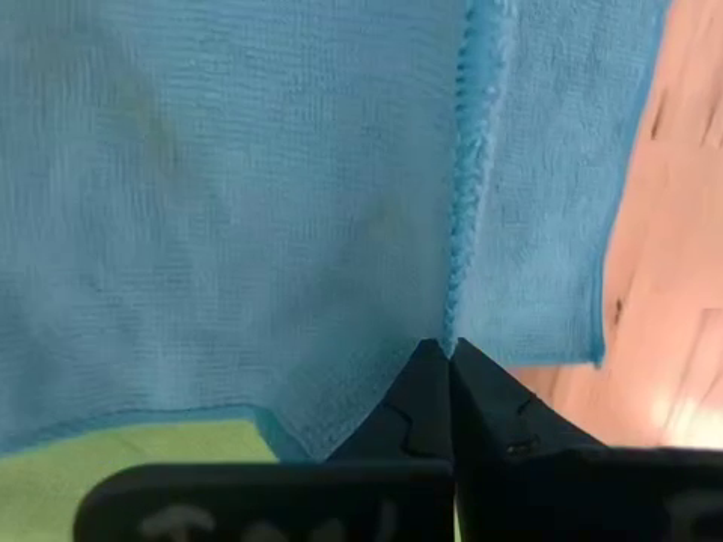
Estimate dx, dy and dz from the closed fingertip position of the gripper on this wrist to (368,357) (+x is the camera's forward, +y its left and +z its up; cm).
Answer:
(4.9, 1.4, -0.9)

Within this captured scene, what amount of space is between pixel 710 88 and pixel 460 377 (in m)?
0.17

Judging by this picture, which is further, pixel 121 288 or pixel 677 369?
pixel 677 369

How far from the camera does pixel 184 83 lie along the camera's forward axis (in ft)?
0.40

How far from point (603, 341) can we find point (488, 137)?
0.339 ft

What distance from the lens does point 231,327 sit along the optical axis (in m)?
0.14

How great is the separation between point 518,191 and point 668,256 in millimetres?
87

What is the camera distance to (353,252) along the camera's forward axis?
148 mm

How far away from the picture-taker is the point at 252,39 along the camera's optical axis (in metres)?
0.12

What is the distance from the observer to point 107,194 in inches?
4.89

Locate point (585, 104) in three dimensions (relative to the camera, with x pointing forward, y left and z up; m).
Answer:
(0.160, -0.075, 0.056)

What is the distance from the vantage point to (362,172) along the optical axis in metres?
0.14

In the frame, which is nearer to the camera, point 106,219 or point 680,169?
point 106,219

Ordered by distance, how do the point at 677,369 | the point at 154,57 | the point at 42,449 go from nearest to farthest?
the point at 154,57
the point at 42,449
the point at 677,369

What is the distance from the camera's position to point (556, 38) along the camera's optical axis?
0.483ft

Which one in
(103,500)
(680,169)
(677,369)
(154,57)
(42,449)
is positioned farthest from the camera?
(677,369)

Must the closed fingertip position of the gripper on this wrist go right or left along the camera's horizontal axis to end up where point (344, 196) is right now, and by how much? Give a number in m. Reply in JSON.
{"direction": "left", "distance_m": 0.021}

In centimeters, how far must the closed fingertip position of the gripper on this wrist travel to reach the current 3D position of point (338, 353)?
5.3

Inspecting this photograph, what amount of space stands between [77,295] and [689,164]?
0.21 m

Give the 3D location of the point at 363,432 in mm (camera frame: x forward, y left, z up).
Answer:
(65, 0, -22)

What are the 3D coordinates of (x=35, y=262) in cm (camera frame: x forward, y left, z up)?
(12.4, 8.0, 0.2)

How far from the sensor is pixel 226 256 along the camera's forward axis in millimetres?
138

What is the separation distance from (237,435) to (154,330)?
0.05 metres

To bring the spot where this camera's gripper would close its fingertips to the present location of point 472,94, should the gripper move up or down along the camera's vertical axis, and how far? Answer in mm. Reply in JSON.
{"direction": "up", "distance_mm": 71}

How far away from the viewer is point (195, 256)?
0.442 feet

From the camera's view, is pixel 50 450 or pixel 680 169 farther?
pixel 680 169

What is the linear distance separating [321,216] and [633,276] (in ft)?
0.45
